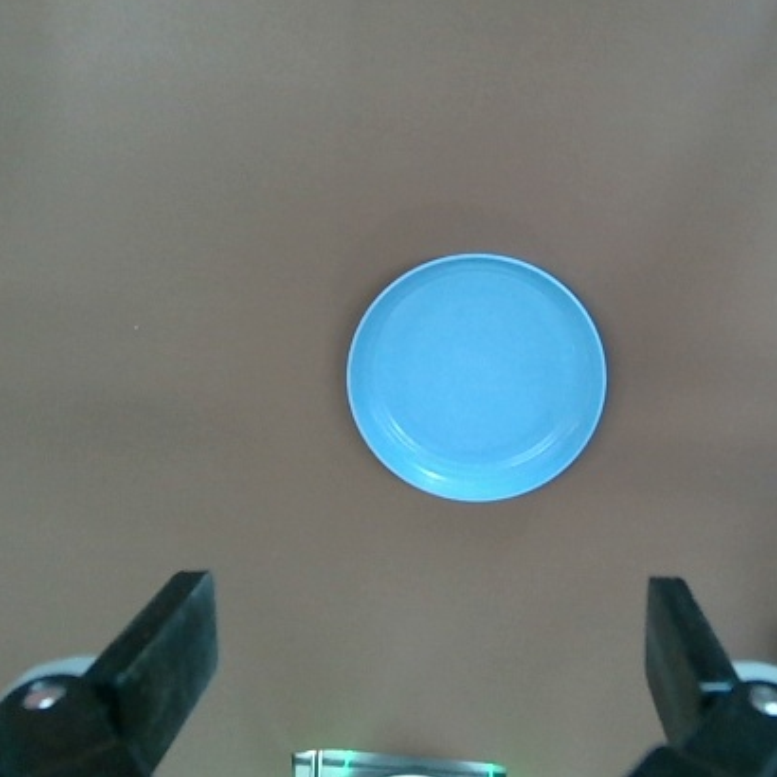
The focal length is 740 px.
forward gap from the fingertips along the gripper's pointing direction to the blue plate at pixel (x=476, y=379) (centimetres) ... 41.7
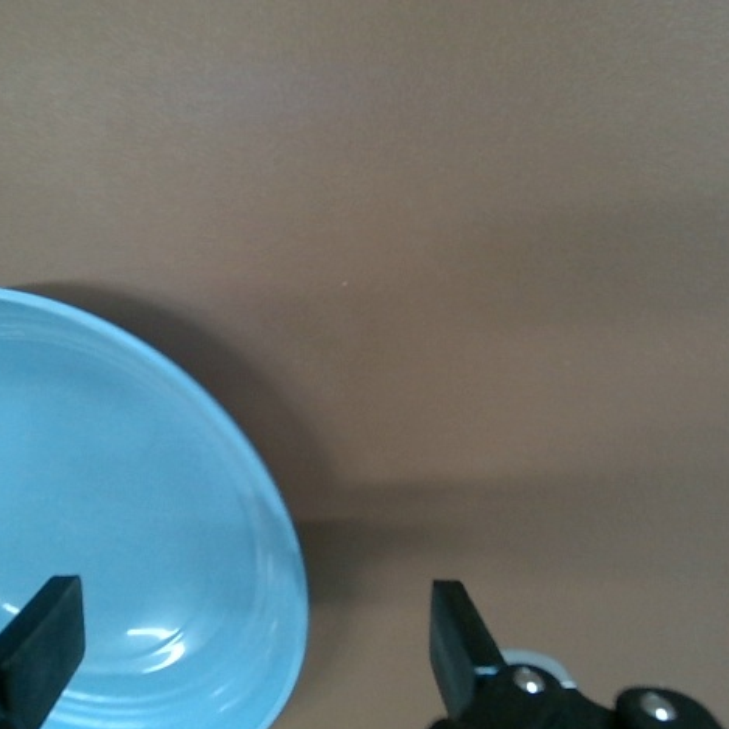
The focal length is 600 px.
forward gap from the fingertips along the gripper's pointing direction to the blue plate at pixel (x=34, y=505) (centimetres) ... 5.8
